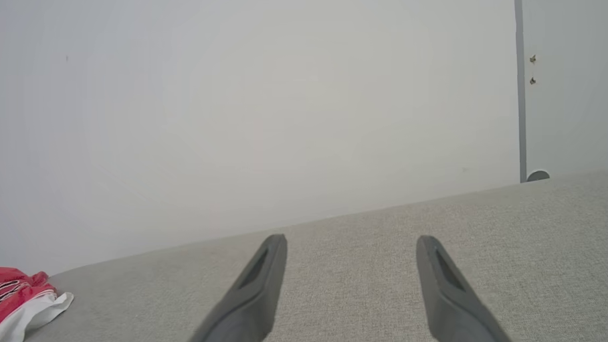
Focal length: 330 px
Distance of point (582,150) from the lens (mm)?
569 mm

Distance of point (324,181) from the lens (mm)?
651 mm

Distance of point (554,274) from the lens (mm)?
230 mm

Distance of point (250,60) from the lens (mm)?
603 mm

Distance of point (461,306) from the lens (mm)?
71 mm

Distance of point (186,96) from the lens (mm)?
651 mm

